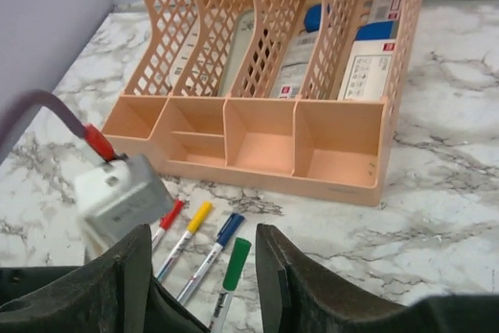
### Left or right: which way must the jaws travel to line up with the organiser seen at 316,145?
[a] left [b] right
b

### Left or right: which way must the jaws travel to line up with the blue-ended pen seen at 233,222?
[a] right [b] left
a

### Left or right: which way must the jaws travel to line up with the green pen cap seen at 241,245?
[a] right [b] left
a

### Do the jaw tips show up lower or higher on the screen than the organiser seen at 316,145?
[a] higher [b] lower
b

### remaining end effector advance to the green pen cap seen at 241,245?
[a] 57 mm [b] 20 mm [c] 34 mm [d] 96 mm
a

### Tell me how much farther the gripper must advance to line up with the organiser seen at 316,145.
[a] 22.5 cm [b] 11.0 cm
a

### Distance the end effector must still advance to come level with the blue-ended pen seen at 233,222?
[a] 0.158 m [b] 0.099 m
a

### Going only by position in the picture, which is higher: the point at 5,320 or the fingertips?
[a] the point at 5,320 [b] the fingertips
b

